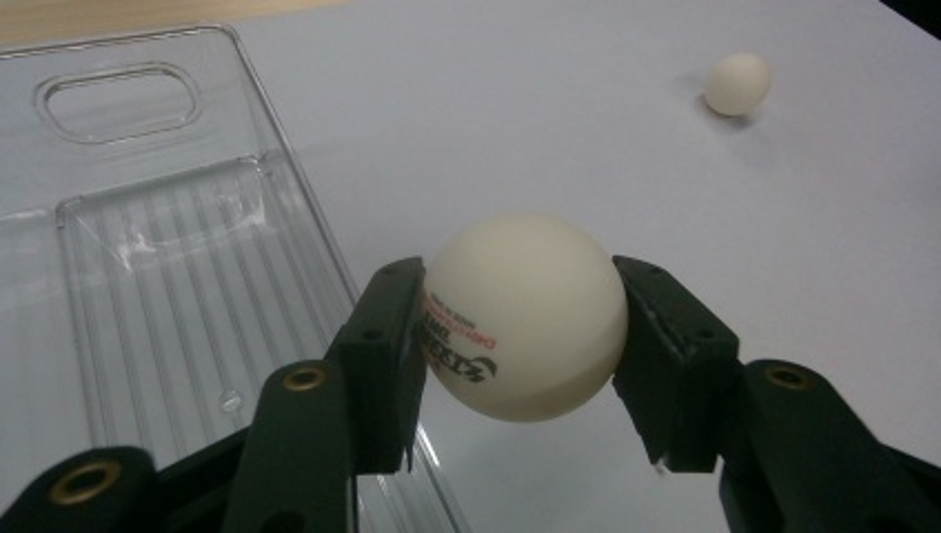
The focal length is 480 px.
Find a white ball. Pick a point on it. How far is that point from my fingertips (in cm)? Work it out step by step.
Where the fingertips would meet: pixel (511, 298), depth ≈ 11.4 cm
White ball: pixel (740, 74), depth ≈ 30.5 cm
Forward = object depth − fingertip depth = 30.5 − 11.4 = 19.1 cm
Right of the fingertips ≈ 16.2 cm
Down from the fingertips ≈ -13.0 cm
Total distance = √(forward² + right² + down²) = √(19.1² + 16.2² + (-13.0)²) = 28.2 cm
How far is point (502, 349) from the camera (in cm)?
7.0
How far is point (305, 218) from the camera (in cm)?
23.8
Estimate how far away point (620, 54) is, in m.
0.353
